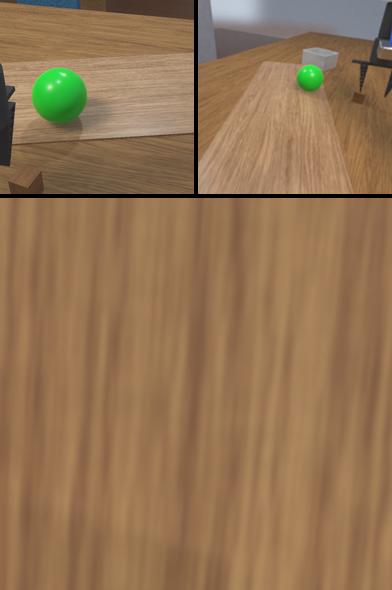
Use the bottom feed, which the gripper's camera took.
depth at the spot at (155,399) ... 15 centimeters.
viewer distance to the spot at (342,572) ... 15 centimeters.
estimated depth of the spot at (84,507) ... 15 centimeters.
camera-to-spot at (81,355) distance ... 15 centimeters.
